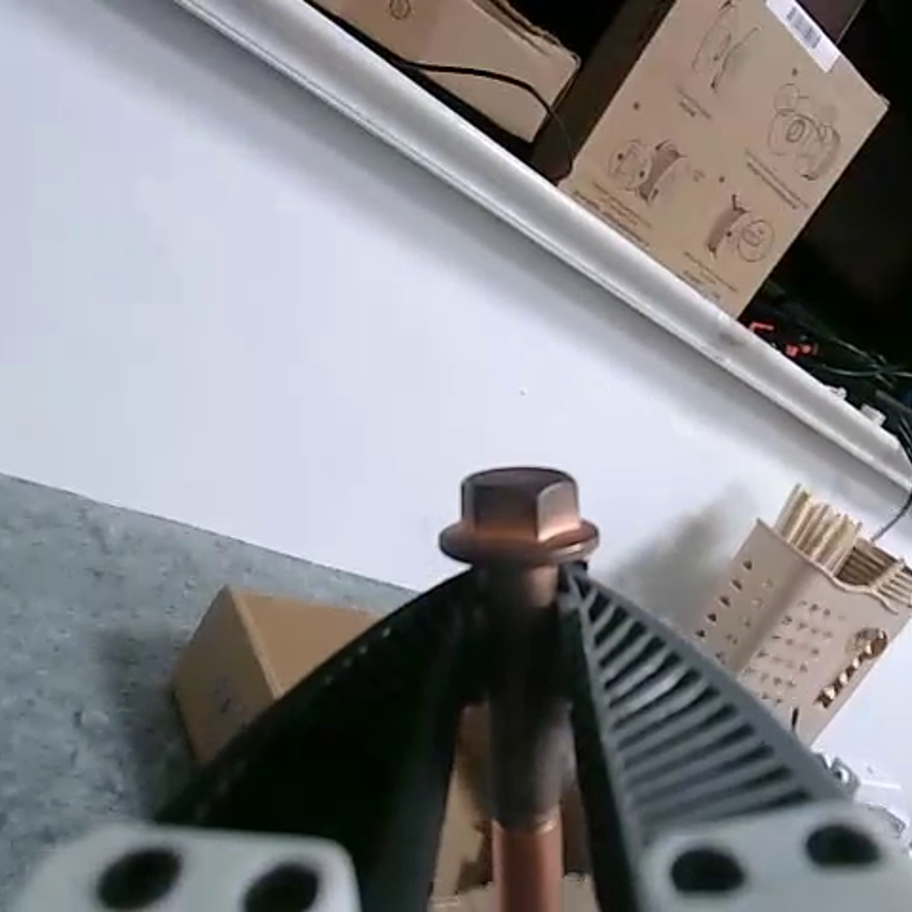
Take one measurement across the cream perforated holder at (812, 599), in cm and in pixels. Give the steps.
True size ≈ 14.0 cm
Edges: (735, 555), (873, 666)
Size in pixels = √((873 − 735)² + (666 − 555)²) = 177 px
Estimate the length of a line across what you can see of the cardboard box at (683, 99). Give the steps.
True size ≈ 19.6 cm
Edges: (603, 40), (820, 200)
Size in pixels = √((820 − 603)² + (200 − 40)²) = 270 px
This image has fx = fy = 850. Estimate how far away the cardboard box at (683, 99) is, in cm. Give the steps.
Distance = focal length × true size / size in pixels = 850 × 19.6 / 270 = 61.7 cm
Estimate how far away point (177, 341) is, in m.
0.43
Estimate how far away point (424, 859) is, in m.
0.09
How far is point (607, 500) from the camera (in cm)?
61.5
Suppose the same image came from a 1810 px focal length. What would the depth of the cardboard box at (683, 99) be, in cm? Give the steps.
Distance = focal length × true size / size in pixels = 1810 × 19.6 / 270 = 131.4 cm
